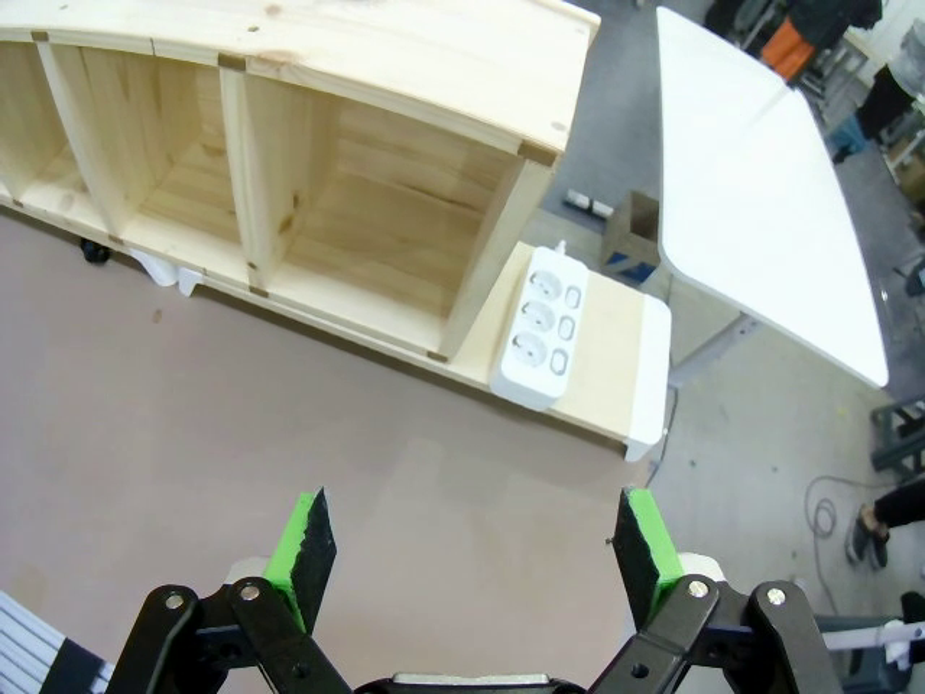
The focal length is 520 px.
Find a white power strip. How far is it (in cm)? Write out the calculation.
Location: (538, 323)
Opposite edges: (511, 318), (576, 340)
Apparent size = sqrt((576 - 511)^2 + (340 - 318)^2) = 69 px
Physical size ≈ 7.0 cm
Depth = focal length * physical size / apparent size = 520 * 7.0 / 69 = 52.8 cm
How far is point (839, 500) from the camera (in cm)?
178.9
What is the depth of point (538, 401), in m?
0.50
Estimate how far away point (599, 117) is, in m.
2.41
